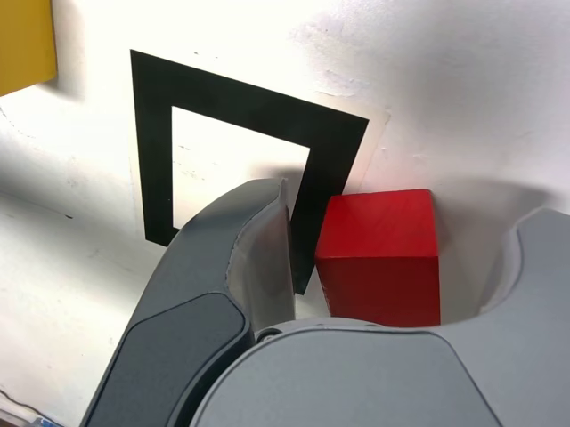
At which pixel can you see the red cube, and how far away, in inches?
<380, 257>, 4.5 inches
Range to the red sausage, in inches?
Can't see any red sausage.
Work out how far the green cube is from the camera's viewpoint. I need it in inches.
No green cube in view.
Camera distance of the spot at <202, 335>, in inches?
2.6
